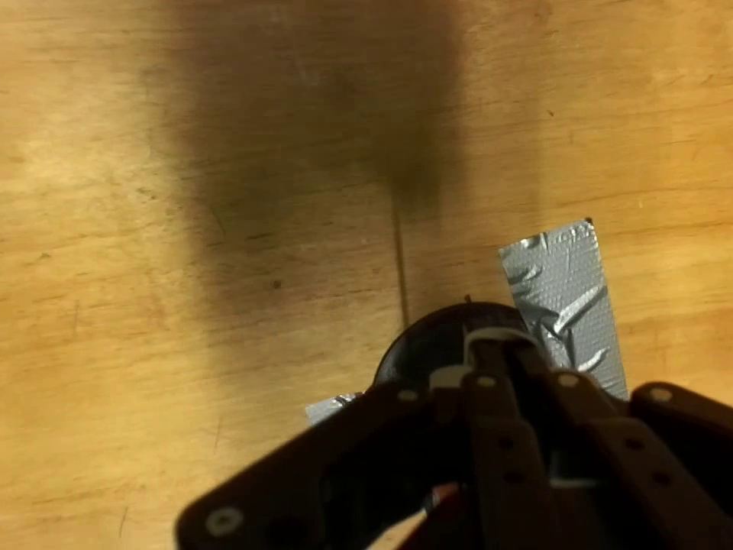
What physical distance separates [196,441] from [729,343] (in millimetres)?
286

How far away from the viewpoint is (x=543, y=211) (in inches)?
10.52

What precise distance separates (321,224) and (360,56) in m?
0.075

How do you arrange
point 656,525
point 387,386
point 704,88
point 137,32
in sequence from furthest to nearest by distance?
point 704,88 > point 137,32 > point 387,386 > point 656,525

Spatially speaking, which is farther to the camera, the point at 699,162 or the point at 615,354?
the point at 615,354

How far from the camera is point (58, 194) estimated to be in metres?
0.247

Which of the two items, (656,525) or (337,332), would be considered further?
(337,332)

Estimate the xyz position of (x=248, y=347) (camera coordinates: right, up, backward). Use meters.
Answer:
(-0.056, -0.035, -0.272)

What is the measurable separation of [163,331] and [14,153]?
0.096m

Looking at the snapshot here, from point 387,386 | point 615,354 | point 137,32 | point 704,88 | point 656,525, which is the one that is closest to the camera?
point 656,525

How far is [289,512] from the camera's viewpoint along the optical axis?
0.286 ft

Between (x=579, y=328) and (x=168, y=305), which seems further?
(x=579, y=328)

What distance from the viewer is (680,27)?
0.250m

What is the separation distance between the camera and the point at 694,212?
0.898 ft

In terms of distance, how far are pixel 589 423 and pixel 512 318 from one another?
0.175m

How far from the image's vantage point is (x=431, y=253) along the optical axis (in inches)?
10.55

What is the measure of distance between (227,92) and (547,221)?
15.8 centimetres

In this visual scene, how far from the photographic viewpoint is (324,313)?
27.1 cm

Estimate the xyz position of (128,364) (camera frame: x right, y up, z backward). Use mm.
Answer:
(-112, -42, -269)

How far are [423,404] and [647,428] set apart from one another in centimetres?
4.3

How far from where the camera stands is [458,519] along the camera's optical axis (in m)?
0.086

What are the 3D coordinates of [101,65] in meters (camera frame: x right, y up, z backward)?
(-0.108, 0.086, -0.235)

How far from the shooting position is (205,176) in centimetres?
25.0
